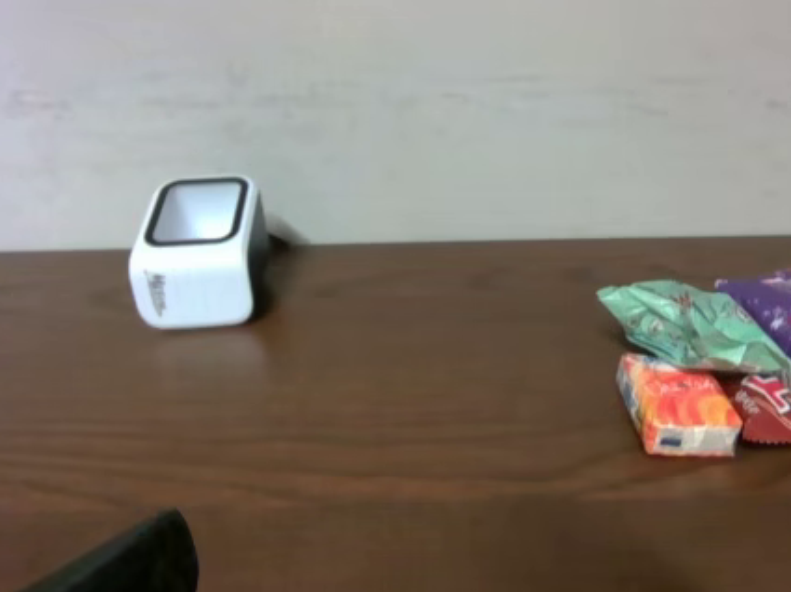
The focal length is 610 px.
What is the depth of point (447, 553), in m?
0.292
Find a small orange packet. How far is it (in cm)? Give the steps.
Position in the image: (685, 419)
Edge pixels: (627, 404), (733, 407)
Apparent span = sqrt((733 - 627)^2 + (407 - 404)^2) = 106 px
Actual span ≈ 5.9 cm
Depth = focal length * actual span / apparent span = 610 * 5.9 / 106 = 34.0 cm
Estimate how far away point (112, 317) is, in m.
0.493
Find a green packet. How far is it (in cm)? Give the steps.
Position in the image: (685, 322)
Edge pixels: (604, 304), (781, 350)
Apparent span = sqrt((781 - 604)^2 + (350 - 304)^2) = 183 px
Actual span ≈ 11.0 cm
Depth = focal length * actual span / apparent span = 610 * 11.0 / 183 = 36.7 cm
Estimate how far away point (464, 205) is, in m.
0.594
